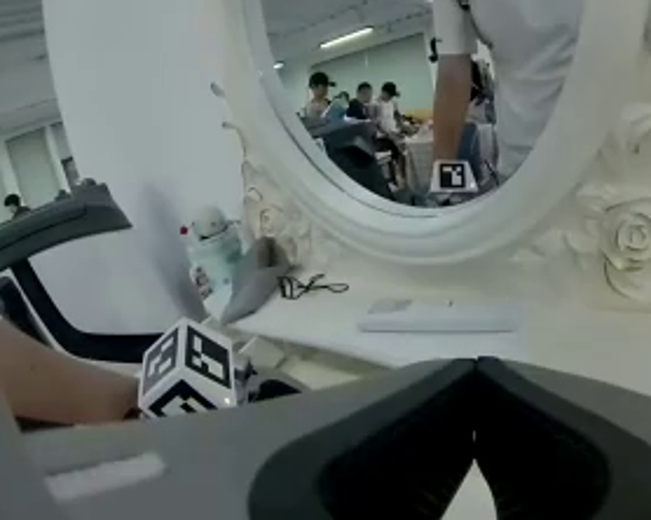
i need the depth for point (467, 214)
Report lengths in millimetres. 348 mm
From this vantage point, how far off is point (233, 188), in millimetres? 668 mm
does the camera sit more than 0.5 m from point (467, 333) No
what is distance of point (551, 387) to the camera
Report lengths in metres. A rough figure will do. 0.08 m
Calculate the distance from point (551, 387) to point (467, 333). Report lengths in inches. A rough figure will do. 11 in
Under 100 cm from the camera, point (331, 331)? Yes
